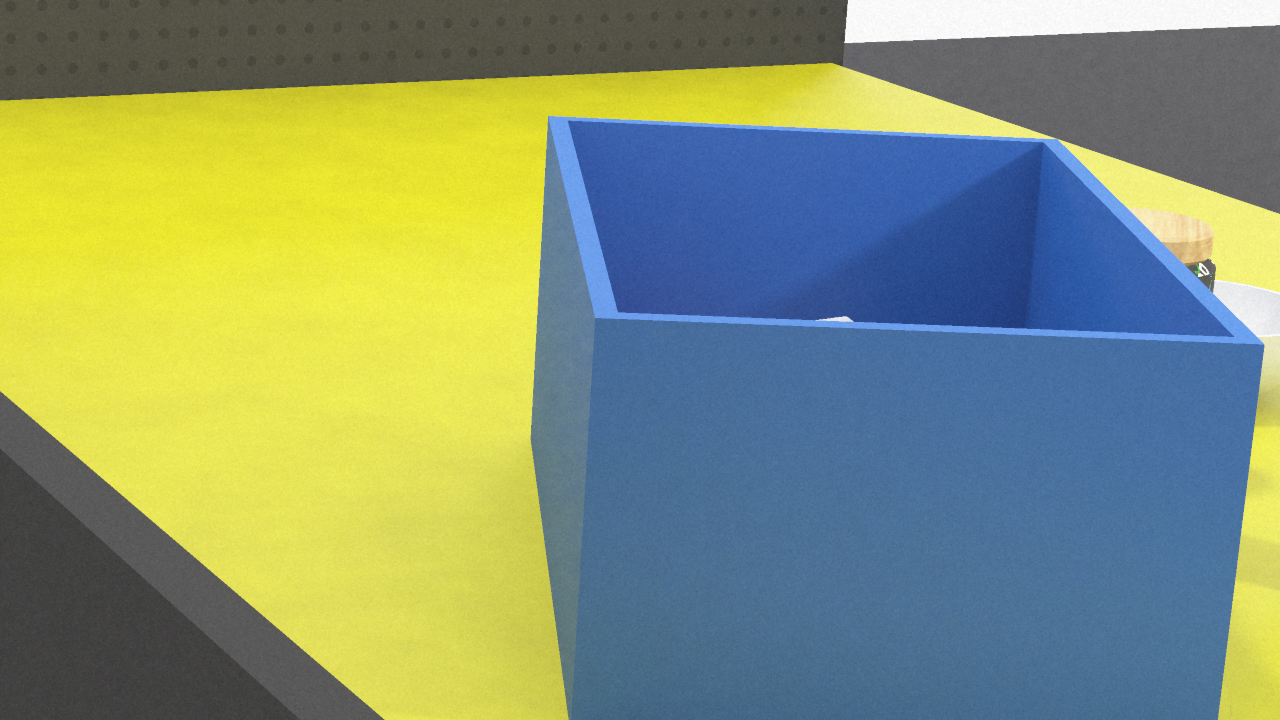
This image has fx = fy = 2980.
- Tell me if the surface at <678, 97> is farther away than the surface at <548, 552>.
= yes
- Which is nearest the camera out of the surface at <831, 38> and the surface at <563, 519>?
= surface at <563, 519>
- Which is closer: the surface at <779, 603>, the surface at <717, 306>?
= surface at <779, 603>
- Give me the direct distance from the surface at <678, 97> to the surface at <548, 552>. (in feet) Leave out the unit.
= 3.7
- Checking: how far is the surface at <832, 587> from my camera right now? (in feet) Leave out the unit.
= 3.8
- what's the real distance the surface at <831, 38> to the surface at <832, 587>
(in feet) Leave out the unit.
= 5.0
